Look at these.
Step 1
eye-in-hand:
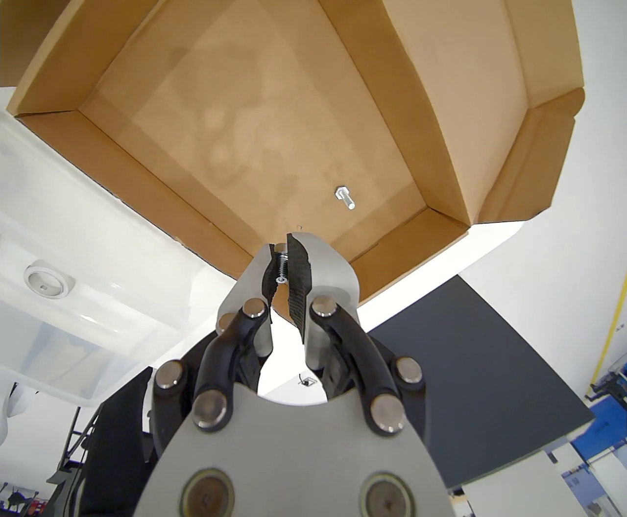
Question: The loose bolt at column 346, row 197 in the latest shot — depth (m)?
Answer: 0.258 m

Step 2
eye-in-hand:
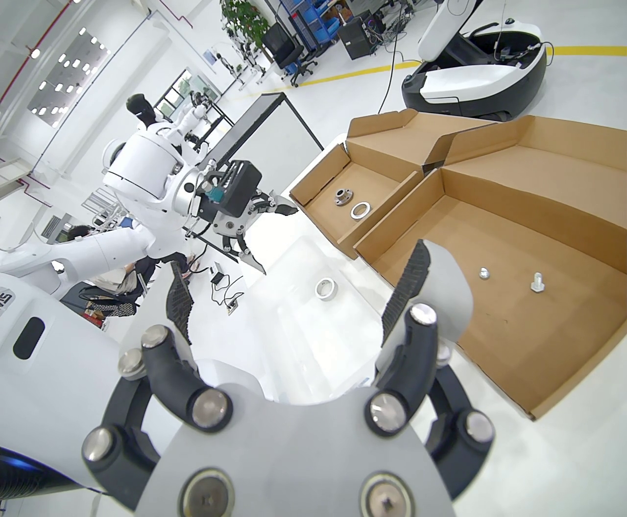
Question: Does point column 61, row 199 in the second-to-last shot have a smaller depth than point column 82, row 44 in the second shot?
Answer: Yep

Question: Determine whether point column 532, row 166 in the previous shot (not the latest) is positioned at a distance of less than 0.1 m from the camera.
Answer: Nope

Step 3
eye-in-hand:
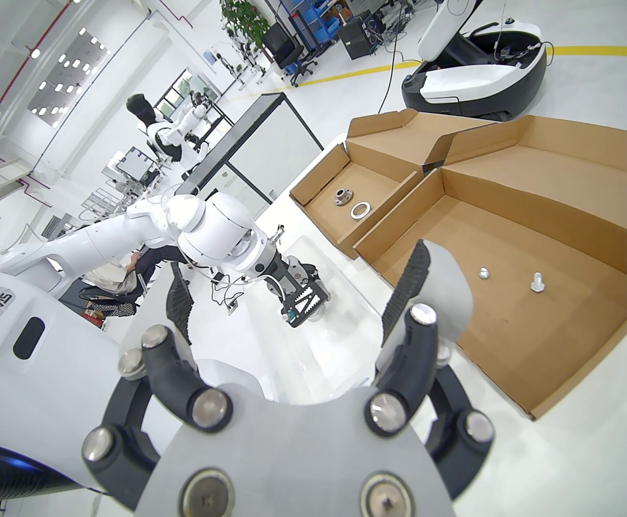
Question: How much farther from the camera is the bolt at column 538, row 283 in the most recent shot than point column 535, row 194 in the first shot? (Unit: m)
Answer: 0.078 m

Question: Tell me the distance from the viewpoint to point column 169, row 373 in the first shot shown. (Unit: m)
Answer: 0.069 m

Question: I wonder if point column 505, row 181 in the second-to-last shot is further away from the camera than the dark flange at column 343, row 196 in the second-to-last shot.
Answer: Nope

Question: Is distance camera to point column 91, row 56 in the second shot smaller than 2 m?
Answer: Nope

